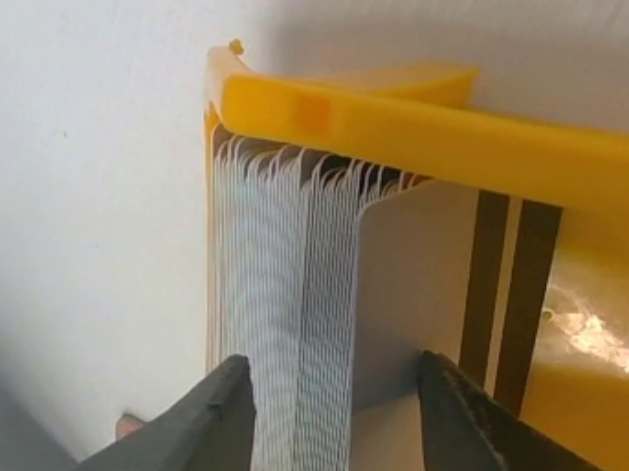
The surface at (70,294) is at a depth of 276mm.
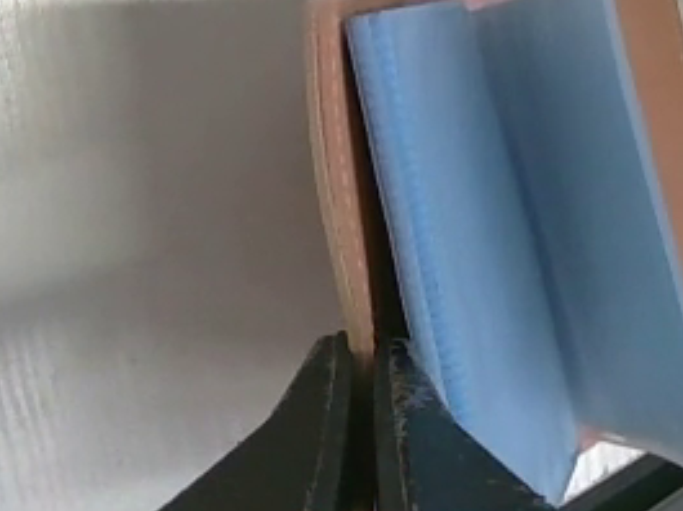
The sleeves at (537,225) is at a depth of 174mm.
